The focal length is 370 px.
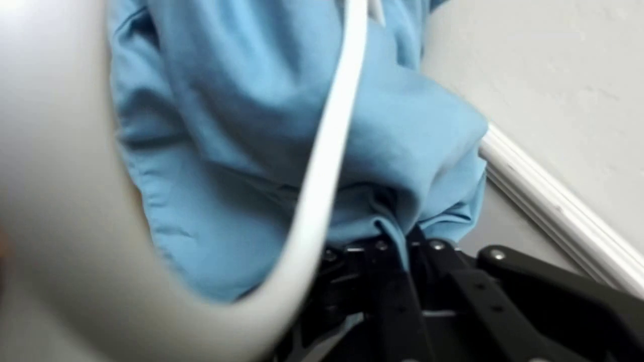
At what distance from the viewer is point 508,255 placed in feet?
0.39

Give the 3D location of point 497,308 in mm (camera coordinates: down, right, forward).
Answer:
(30, 42, 89)

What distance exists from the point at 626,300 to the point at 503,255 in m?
0.03

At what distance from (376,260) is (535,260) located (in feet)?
0.17

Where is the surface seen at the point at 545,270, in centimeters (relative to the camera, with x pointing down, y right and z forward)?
(2.7, 6.7, 11.2)

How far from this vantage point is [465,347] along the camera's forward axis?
8.6 cm

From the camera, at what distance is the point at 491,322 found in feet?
0.28

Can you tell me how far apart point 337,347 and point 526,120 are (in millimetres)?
230

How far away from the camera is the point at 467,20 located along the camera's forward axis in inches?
10.98

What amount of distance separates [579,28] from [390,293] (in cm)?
23.7

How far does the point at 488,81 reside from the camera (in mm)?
269

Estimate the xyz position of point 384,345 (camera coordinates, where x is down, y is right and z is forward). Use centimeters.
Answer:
(3.3, 1.2, 7.5)

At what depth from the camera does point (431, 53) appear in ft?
0.97

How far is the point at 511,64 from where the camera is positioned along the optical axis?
25.9 cm

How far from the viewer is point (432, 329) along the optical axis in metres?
0.09

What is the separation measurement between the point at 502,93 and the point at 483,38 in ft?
0.14

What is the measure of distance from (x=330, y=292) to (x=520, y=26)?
240 mm

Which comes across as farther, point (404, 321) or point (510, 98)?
point (510, 98)

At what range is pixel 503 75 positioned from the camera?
0.863 ft
